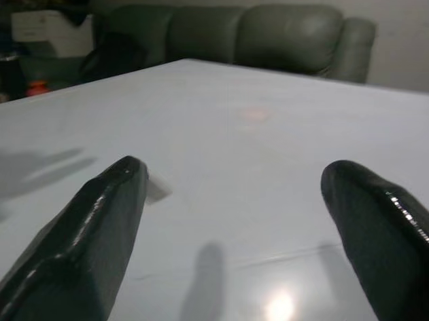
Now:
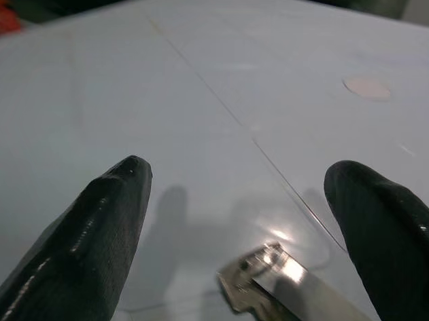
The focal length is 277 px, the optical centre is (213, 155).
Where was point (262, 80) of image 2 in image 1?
[196, 113]
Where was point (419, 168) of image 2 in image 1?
[269, 150]
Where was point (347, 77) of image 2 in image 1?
[258, 111]
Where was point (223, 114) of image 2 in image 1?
[161, 128]
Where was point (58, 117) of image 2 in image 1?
[64, 130]
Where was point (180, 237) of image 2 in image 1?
hidden
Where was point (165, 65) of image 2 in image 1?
[136, 107]
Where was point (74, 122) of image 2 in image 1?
[73, 132]
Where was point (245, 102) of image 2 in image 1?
[178, 123]
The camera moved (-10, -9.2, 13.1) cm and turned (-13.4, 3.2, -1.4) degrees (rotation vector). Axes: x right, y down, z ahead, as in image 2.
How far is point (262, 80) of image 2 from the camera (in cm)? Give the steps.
In image 1: (196, 113)
Lens distortion: small
Without the rotation = (196, 113) rotated by (13.4, -3.2, 1.4) degrees = (181, 42)
Disparity in x = 181 - 262 = -81 px
Pixels from centre = 181 - 213 = -32 px
Depth = (focal length × move right - pixels from centre × move ahead) / disparity = (277 × (-10) - (-32) × 13.1) / (-81) = (-2770 - (-419.2)) / (-81) = -2350.8 / (-81) = 29.0 cm
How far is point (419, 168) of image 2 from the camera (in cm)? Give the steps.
In image 1: (269, 150)
Lens distortion: small
Without the rotation = (269, 150) rotated by (13.4, -3.2, 1.4) degrees = (255, 85)
Disparity in x = 255 - 419 = -164 px
Pixels from centre = 255 - 213 = 42 px
Depth = (focal length × move right - pixels from centre × move ahead) / disparity = (277 × (-10) - 42 × 13.1) / (-164) = (-2770 - 550.2) / (-164) = -3320.2 / (-164) = 20.2 cm
